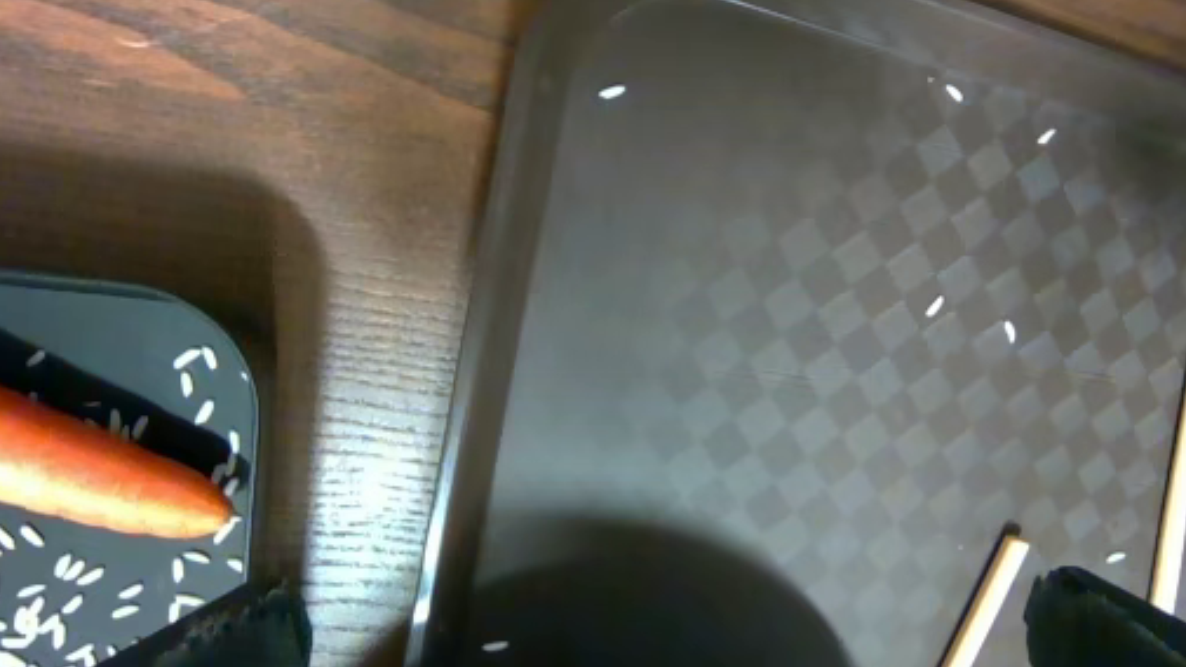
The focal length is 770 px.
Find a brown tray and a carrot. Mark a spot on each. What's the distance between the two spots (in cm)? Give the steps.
Brown tray: pixel (881, 231), depth: about 22.6 cm
Carrot: pixel (3, 449), depth: about 16.9 cm
Offset in the image plane: about 22.0 cm
Depth offset = 22.6 - 16.9 = 5.7 cm
Total distance = sqrt(offset in the image plane^2 + depth offset^2) = sqrt(22.0^2 + 5.7^2) = 22.7 cm
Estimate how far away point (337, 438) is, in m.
0.205
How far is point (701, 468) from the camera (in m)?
0.227
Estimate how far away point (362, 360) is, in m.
0.203
